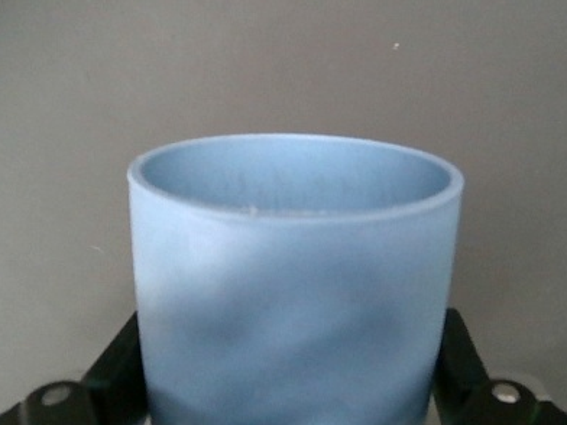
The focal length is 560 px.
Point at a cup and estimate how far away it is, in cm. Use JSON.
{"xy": [294, 253], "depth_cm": 9.4}
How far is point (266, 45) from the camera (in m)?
0.54
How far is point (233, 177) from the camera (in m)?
0.17
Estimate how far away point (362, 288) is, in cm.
9.8
